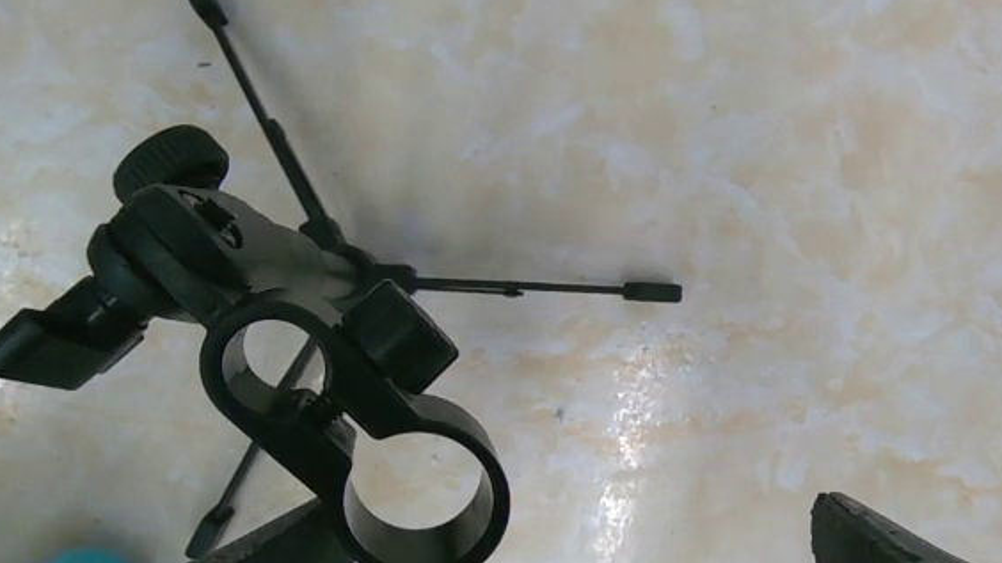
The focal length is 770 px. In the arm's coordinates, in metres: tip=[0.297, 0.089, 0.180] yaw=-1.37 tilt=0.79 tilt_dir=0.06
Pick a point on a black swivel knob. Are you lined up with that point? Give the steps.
Black swivel knob: at (180, 157)
Going straight down, the gripper lands at: (527, 412)
Offset right in the picture ≈ -0.076 m
Offset up in the picture ≈ 0.066 m
Picture right, in the arm's axes = (cos(yaw), sin(yaw)) = (cos(-1.37), sin(-1.37)) = (0.199, -0.980)
Picture up, in the arm's axes = (-sin(yaw), cos(yaw)) = (0.980, 0.199)
Move = offset right × picture right + offset up × picture up = -0.076 × (0.199, -0.980) + 0.066 × (0.980, 0.199) = (0.050, 0.088) m
Goal = tip + move = (0.297, 0.089) + (0.050, 0.088) = (0.347, 0.177) m
Distance to move = √(0.050² + 0.088²) = 0.101 m
Lined up (within 0.02 m)? 0.101 ≥ 0.02, so no
